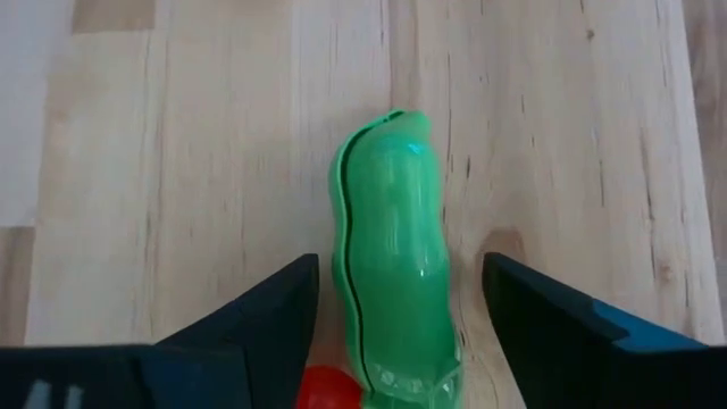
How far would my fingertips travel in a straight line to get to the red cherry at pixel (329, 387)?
40 mm
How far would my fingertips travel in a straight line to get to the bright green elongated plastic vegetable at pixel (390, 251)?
21 mm
